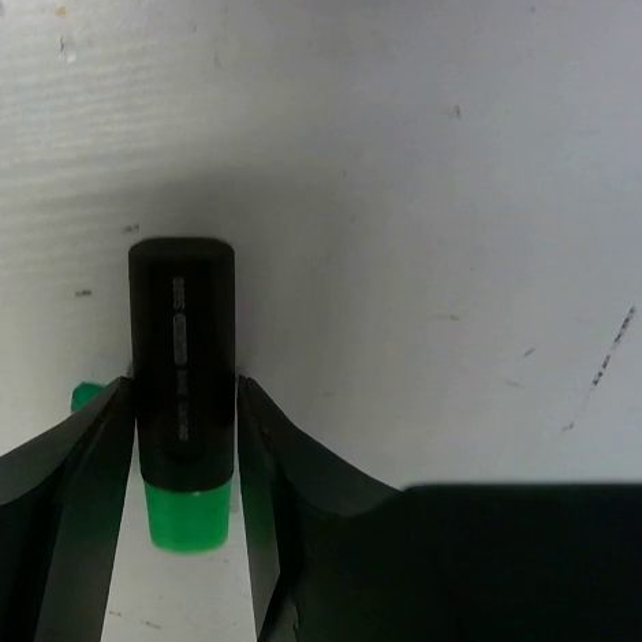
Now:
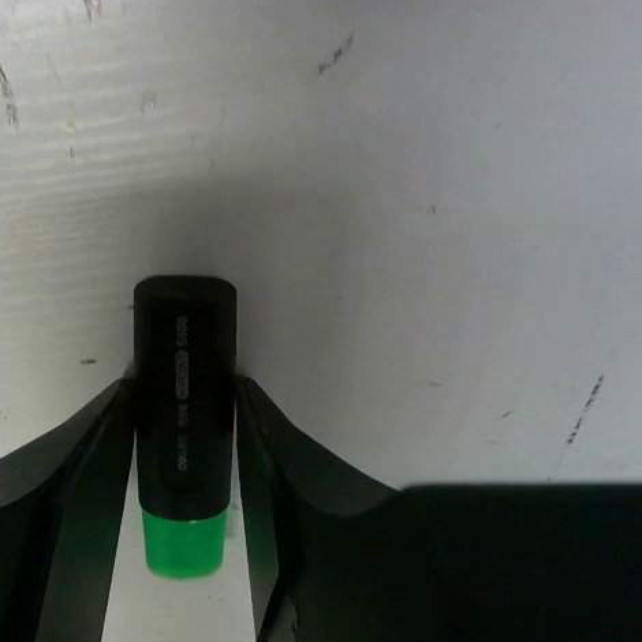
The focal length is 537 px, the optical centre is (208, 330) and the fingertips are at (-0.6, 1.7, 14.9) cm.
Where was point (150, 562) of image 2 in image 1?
[154, 535]
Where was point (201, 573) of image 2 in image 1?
[205, 546]
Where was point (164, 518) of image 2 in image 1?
[167, 490]
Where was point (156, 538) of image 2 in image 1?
[159, 512]
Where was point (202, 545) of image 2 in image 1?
[206, 518]
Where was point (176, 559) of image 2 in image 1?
[180, 532]
